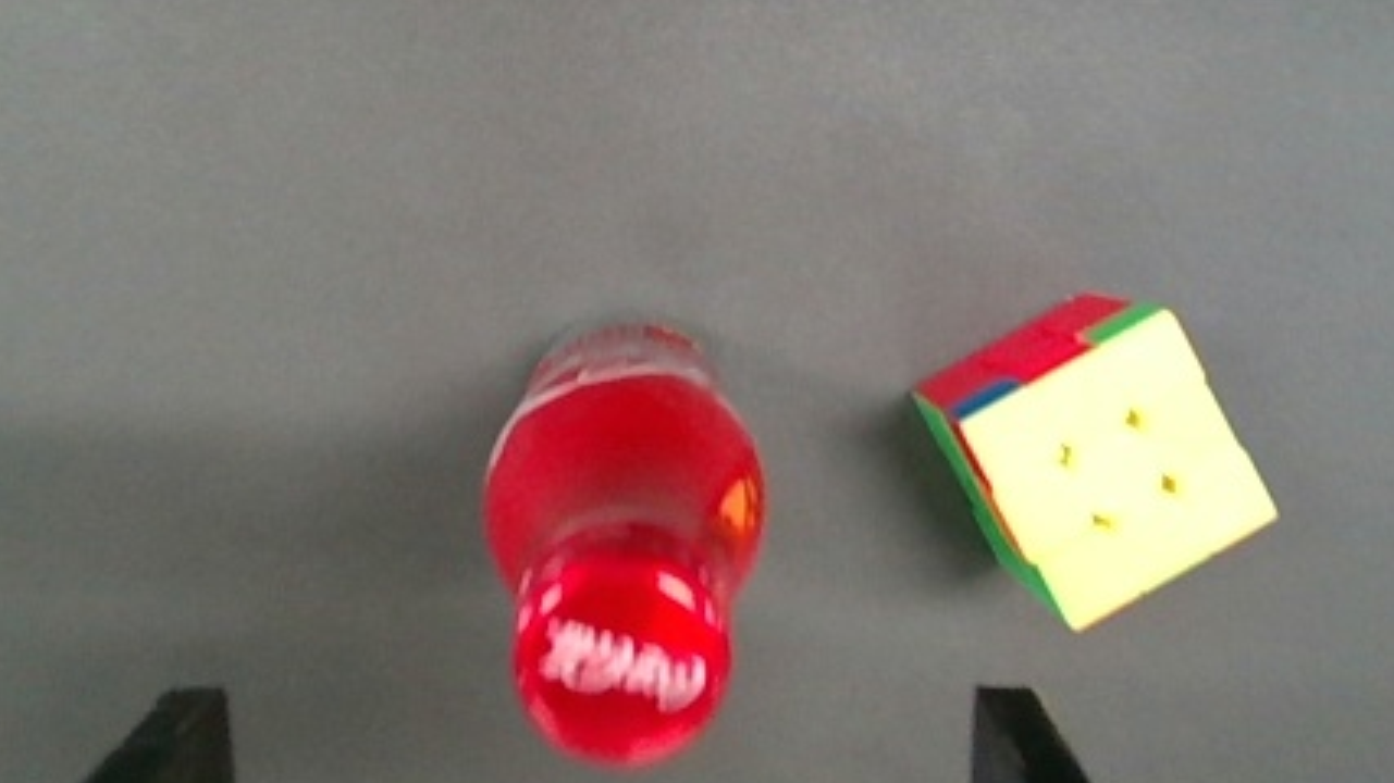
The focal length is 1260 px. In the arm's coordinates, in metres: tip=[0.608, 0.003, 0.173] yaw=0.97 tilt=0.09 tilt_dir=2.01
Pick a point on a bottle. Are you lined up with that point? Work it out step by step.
Bottle: at (625, 559)
Going straight down, the gripper lands at: (589, 710)
Gap right in the image ~ 0.005 m
Gap up in the image ~ 0.018 m
Image right, in the arm's axes = (cos(yaw), sin(yaw)) = (cos(0.97), sin(0.97)) = (0.565, 0.825)
Image up, in the arm's axes = (-sin(yaw), cos(yaw)) = (-0.825, 0.565)
Move = gap right * image right + gap up * image up = 0.005 * (0.565, 0.825) + 0.018 * (-0.825, 0.565) = (-0.012, 0.014) m
New position = tip + move = (0.608, 0.003) + (-0.012, 0.014) = (0.596, 0.017) m
Length of the move = sqrt((-0.012)**2 + 0.014**2) = 0.018 m
Lined up (within 0.02 m)? 0.018 < 0.02, so yes
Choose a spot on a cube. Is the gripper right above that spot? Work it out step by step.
Cube: at (1092, 464)
Going straight down, the gripper lands at: (589, 710)
Gap right in the image ~ 0.113 m
Gap up in the image ~ 0.002 m
Image right, in the arm's axes = (cos(yaw), sin(yaw)) = (cos(0.97), sin(0.97)) = (0.565, 0.825)
Image up, in the arm's axes = (-sin(yaw), cos(yaw)) = (-0.825, 0.565)
Move = gap right * image right + gap up * image up = 0.113 * (0.565, 0.825) + 0.002 * (-0.825, 0.565) = (0.062, 0.094) m
New position = tip + move = (0.608, 0.003) + (0.062, 0.094) = (0.670, 0.097) m
Length of the move = sqrt(0.062**2 + 0.094**2) = 0.113 m
Lined up (within 0.02 m)? 0.113 >= 0.02, so no
